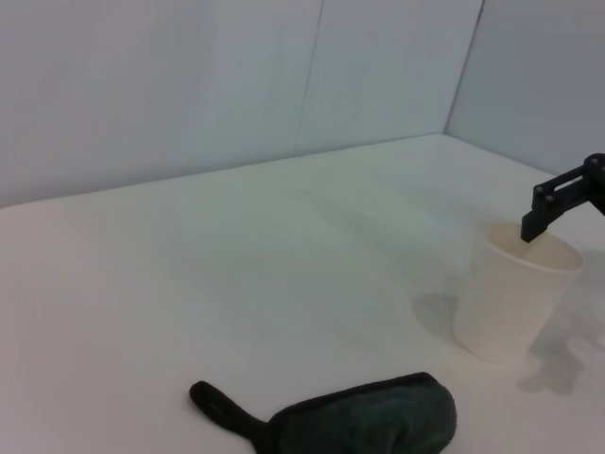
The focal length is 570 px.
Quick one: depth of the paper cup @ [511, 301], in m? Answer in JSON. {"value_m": 0.365}
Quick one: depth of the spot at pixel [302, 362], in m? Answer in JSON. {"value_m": 0.348}
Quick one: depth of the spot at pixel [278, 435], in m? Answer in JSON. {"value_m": 0.287}
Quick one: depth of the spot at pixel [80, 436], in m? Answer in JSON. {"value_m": 0.266}
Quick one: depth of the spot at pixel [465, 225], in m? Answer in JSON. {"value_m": 0.609}
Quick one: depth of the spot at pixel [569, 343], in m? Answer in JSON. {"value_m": 0.439}
